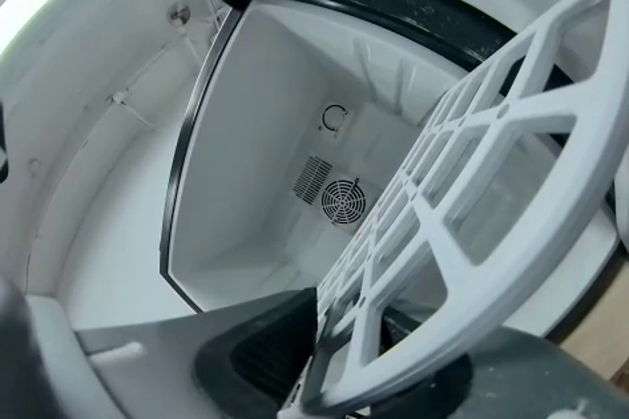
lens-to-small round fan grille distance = 35.1 centimetres
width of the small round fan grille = 7.9 centimetres
